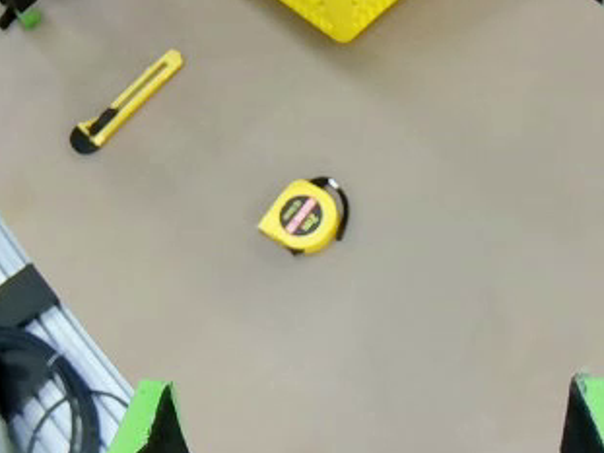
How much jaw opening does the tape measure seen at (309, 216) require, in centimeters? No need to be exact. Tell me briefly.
Somewhere near 6 cm.

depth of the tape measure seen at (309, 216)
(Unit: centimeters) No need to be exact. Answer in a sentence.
The depth is 61 cm.

